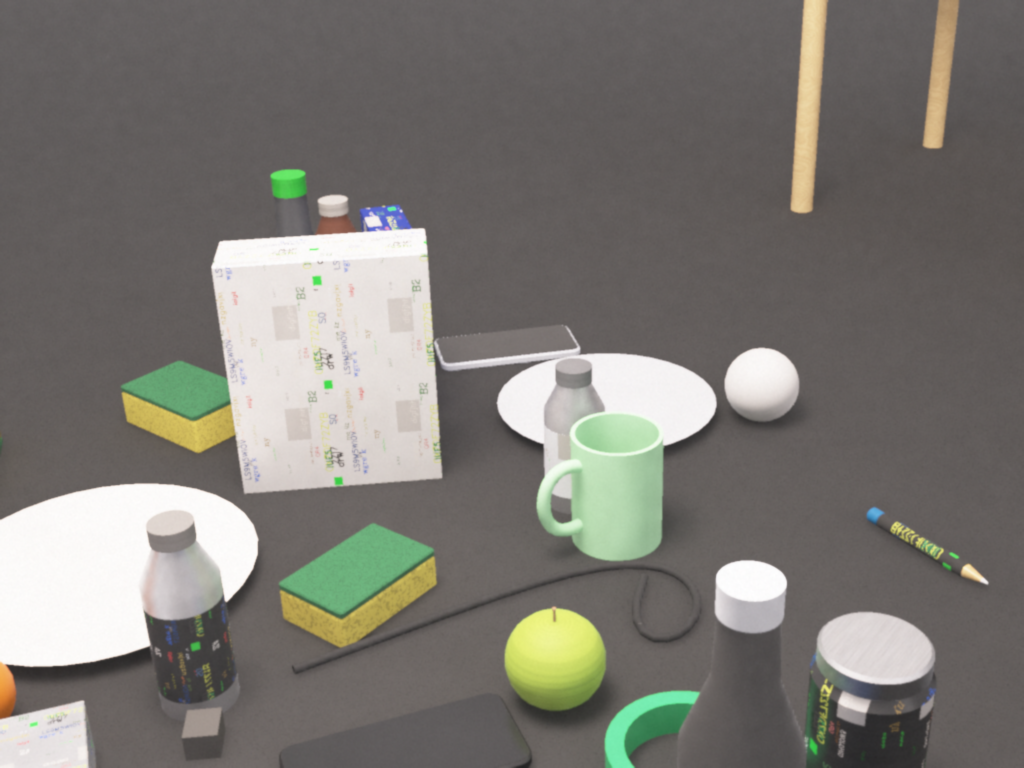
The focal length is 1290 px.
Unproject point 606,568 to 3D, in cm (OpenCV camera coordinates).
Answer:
(7.2, 14.0, 97.4)

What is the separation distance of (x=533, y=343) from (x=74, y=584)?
0.54 m

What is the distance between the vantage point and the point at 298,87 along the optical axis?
2464 mm

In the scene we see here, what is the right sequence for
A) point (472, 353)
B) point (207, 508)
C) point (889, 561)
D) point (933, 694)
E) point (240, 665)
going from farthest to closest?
point (472, 353) → point (207, 508) → point (889, 561) → point (240, 665) → point (933, 694)

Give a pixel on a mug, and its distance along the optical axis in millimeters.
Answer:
(611, 486), 962 millimeters

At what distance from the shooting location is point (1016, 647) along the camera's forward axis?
0.88 m

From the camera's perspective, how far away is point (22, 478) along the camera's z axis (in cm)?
113.7

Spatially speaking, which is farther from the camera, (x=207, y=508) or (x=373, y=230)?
(x=373, y=230)

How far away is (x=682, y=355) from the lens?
1320mm

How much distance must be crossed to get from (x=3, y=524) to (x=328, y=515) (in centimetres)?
26.1

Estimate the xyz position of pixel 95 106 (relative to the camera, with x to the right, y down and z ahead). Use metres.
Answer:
(-0.771, -0.514, 2.381)

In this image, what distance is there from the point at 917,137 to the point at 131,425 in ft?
4.40

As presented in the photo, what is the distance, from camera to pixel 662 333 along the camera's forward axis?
1372 mm

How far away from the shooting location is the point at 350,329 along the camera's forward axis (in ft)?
3.42

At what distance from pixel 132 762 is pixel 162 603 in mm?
104

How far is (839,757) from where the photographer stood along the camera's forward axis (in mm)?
700

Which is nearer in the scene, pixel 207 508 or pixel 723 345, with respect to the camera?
pixel 207 508

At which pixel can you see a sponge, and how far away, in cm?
(358, 585), 91.6 cm

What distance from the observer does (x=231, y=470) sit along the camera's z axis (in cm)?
113.7
